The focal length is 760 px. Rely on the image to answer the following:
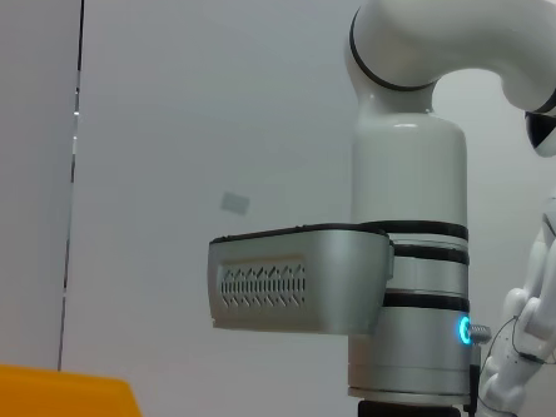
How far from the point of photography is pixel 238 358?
0.818 metres

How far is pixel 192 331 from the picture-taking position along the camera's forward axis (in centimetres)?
82.9

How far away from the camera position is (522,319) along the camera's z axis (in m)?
1.825

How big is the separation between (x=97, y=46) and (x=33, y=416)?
0.467m

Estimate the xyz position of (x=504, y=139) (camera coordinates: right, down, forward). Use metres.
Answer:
(0.701, -0.215, 2.442)

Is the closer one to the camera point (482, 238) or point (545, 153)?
point (545, 153)

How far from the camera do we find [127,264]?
0.847 metres

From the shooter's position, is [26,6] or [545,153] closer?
[26,6]

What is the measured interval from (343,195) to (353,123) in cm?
7.7

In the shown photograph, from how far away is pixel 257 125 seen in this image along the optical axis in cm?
82.2

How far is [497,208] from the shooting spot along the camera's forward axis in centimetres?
244.6

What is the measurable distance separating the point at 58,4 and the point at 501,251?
189.7 cm

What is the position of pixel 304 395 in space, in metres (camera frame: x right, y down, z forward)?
(0.028, 0.195, 0.803)

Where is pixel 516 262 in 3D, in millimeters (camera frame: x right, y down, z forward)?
(734, 167, 2426)

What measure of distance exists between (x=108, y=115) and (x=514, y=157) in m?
1.828

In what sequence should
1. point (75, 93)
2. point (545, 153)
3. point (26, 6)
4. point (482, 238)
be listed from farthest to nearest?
point (482, 238) > point (545, 153) > point (75, 93) > point (26, 6)

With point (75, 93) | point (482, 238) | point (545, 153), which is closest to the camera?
point (75, 93)

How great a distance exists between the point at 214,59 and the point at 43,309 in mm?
333

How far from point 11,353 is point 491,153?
6.406 ft

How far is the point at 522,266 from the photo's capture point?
242.1 cm

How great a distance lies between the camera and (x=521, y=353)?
1.816 m

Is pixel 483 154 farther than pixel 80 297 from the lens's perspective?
Yes

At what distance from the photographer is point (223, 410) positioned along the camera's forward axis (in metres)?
0.819
